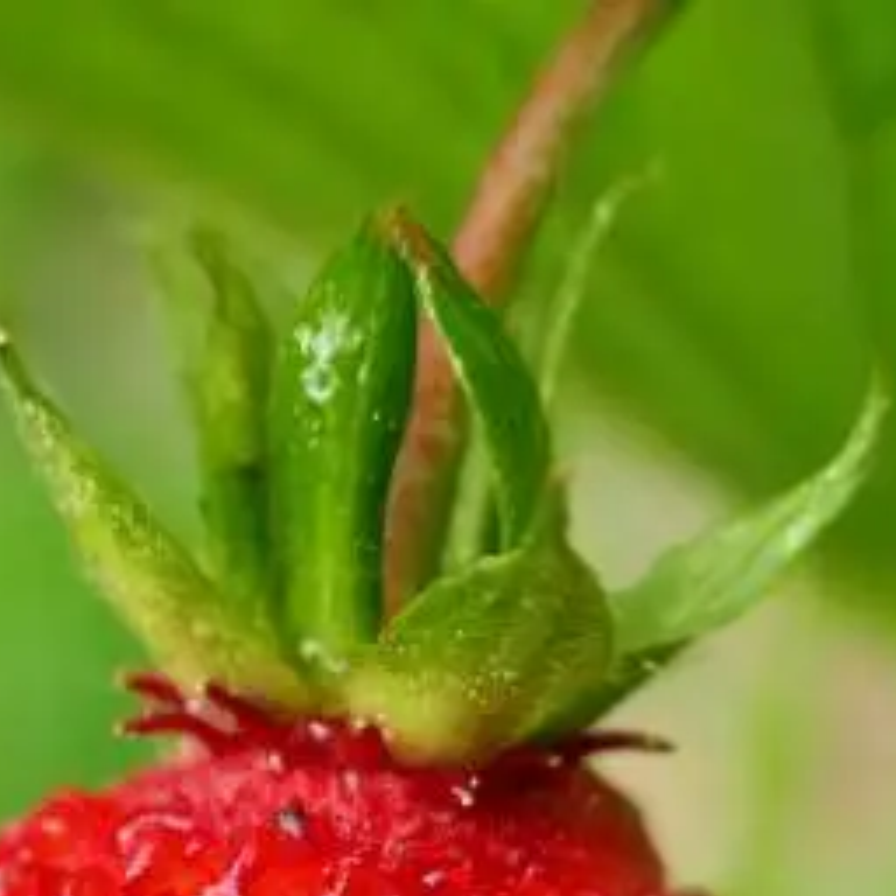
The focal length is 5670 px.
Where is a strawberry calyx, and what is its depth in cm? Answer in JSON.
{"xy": [334, 519], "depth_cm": 8.5}
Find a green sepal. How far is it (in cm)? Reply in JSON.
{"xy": [341, 446], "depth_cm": 8.4}
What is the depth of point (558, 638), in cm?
8.4
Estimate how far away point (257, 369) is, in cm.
8.7
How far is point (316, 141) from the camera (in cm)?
10.1
